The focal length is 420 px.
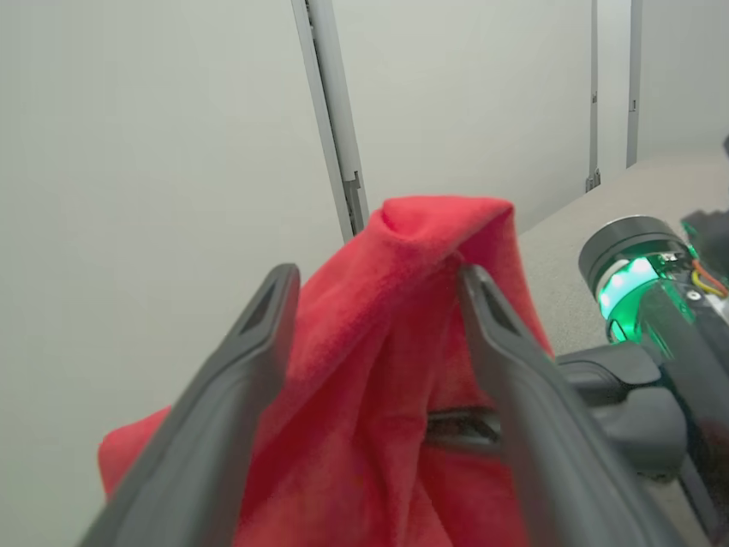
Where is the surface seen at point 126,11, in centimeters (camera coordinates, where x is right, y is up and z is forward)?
(-29.3, 32.2, 50.2)

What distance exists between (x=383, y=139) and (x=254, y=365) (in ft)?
2.558

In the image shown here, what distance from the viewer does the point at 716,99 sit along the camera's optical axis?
99.3cm

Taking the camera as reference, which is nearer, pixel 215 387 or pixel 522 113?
pixel 215 387

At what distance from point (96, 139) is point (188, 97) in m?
0.128

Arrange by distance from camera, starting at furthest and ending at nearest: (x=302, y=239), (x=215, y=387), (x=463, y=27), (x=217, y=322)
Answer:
1. (x=463, y=27)
2. (x=302, y=239)
3. (x=217, y=322)
4. (x=215, y=387)

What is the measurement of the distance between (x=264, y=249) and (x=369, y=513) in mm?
605

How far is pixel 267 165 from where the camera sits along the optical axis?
670 mm

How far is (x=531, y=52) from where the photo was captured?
1.057 meters

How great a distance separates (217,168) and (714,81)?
1.230m

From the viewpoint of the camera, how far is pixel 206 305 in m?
0.659

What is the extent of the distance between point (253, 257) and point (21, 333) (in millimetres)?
306

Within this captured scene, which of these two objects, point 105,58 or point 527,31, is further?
point 527,31

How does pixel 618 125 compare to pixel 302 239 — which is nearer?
pixel 302 239

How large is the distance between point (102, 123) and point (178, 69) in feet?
0.398

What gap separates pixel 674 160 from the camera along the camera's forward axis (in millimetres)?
923

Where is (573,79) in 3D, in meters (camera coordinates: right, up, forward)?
(0.658, 0.610, 1.233)

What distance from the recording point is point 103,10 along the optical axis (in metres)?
0.487

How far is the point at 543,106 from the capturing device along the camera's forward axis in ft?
3.801

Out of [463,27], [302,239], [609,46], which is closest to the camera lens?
[302,239]

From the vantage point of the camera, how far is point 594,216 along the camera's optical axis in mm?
721

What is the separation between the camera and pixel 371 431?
0.433ft

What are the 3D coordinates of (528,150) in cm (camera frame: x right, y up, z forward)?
(47.3, 35.4, 115.9)
